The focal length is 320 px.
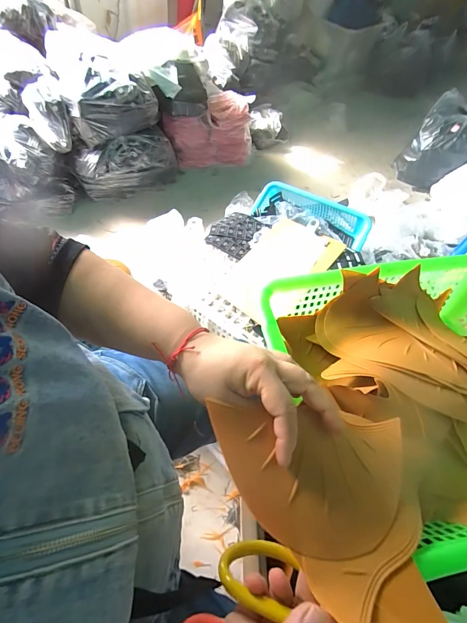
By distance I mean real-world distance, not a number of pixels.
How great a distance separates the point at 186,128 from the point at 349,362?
4.557ft

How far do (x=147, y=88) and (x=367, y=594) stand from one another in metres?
1.449

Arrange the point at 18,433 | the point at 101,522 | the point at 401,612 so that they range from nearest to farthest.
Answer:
the point at 18,433 → the point at 101,522 → the point at 401,612

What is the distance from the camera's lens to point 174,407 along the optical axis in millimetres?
488

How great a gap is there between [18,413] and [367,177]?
1.795 metres

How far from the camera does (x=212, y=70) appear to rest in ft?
4.730

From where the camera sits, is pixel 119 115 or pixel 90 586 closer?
pixel 90 586

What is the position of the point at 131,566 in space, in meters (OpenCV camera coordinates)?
(-0.072, 0.173, 0.233)

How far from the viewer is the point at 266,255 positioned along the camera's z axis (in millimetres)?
858

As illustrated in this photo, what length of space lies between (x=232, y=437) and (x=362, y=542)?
0.394 feet

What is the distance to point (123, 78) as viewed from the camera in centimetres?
106.3

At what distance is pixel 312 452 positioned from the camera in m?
0.281

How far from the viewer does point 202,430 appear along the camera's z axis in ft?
1.691

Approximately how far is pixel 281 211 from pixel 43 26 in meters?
1.353

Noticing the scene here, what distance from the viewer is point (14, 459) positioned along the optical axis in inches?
7.05

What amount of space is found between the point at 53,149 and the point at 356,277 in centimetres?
126.3

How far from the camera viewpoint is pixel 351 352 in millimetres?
398

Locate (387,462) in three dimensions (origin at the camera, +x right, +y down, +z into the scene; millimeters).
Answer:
(133, 129, 305)

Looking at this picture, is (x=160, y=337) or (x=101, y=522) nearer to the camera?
(x=101, y=522)

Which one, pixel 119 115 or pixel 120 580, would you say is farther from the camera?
pixel 119 115

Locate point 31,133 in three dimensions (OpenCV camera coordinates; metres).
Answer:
(-0.771, -0.679, 1.090)

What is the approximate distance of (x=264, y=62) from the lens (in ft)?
5.303

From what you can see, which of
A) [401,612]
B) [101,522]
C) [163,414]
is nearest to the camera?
[101,522]
